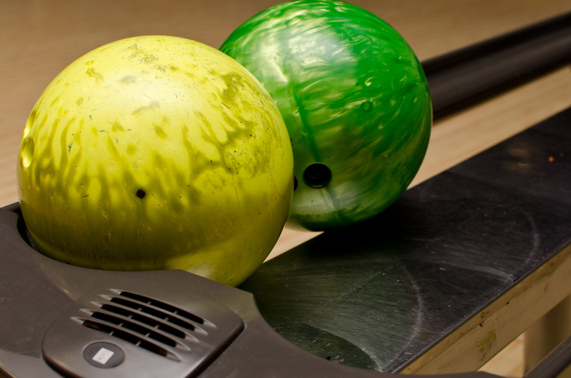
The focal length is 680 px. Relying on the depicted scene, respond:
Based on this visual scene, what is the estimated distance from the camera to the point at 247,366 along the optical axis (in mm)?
461

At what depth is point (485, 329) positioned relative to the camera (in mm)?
709

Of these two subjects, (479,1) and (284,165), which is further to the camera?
(479,1)

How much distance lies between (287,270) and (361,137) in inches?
7.1

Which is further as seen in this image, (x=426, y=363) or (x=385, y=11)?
(x=385, y=11)

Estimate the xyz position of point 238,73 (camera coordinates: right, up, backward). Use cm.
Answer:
(-4, 10, -59)

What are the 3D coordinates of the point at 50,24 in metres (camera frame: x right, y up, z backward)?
(-1.32, 0.92, -3.79)

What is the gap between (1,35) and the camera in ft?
11.8

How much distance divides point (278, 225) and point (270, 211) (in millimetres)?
35

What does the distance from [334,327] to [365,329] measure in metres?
0.03

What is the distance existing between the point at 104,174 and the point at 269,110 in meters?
0.16

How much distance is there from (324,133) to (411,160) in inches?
4.7

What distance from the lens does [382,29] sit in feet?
2.34

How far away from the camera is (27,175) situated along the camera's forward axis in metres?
0.56

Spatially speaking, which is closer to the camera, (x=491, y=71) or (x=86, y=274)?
(x=86, y=274)

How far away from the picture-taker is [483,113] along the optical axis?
2661 mm

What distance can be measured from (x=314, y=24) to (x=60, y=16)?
3.65 metres

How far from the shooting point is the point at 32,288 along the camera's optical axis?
536 millimetres

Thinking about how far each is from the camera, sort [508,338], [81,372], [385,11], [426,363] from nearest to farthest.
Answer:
1. [81,372]
2. [426,363]
3. [508,338]
4. [385,11]

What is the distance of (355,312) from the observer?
2.25 feet

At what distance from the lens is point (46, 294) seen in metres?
0.53

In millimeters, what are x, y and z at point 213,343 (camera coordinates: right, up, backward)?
(-51, -109, -473)

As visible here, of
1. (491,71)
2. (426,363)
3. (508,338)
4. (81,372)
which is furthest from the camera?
(491,71)
